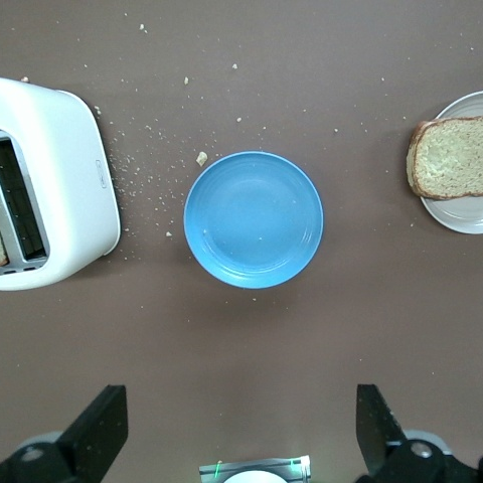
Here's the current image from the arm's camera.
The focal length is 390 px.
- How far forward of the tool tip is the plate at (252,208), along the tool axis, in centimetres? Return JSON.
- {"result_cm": 41.5}
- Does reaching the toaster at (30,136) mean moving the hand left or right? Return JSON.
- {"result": "left"}
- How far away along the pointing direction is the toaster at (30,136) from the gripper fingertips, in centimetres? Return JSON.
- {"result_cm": 24.0}
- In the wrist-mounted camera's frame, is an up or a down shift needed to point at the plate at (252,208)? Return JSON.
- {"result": "up"}
